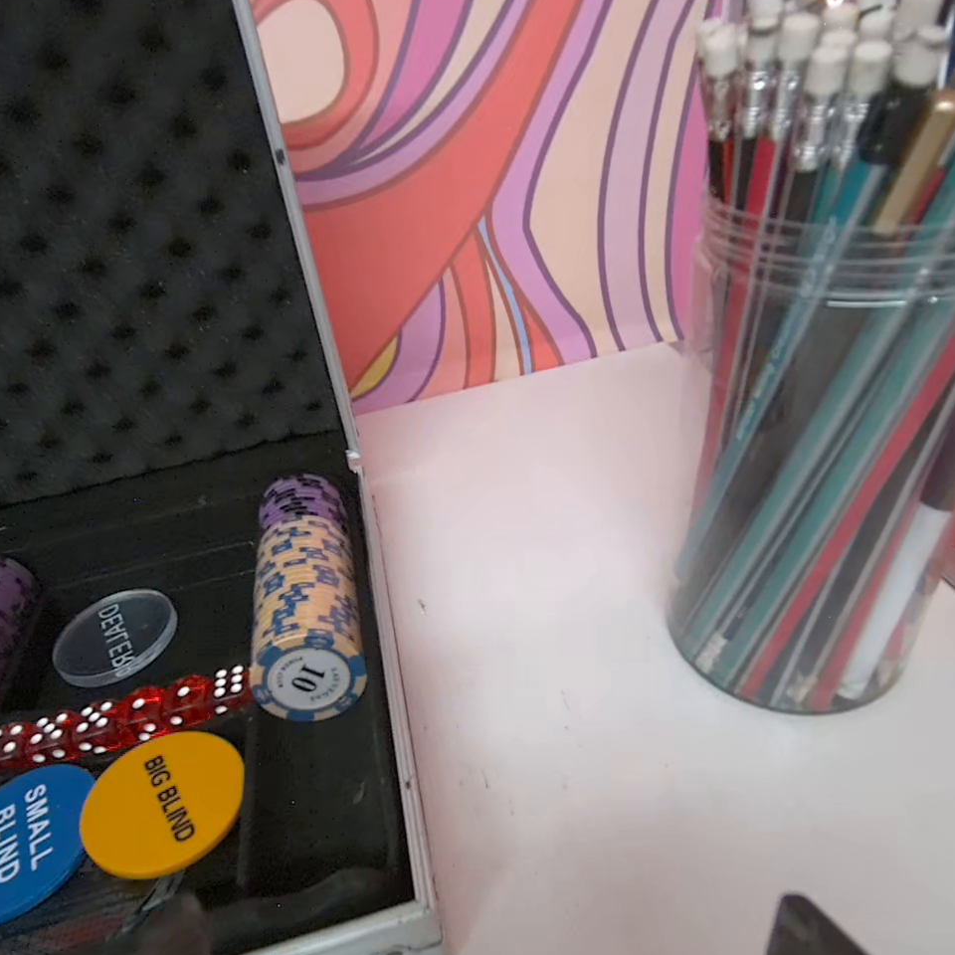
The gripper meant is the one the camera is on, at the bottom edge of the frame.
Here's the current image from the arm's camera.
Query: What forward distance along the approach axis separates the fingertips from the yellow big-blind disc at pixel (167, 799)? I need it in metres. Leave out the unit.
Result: 0.101
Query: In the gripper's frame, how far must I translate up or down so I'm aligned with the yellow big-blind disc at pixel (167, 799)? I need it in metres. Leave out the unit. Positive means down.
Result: 0.079
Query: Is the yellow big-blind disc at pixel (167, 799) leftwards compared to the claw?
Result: yes
